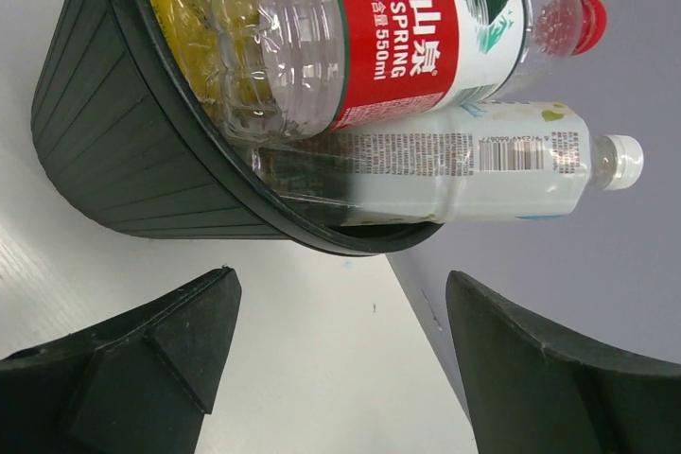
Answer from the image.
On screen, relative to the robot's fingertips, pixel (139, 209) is higher.
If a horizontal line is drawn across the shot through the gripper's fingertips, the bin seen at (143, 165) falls above it.
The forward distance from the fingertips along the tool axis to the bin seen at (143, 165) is 68mm.
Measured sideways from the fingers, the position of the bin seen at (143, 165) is 99mm left.
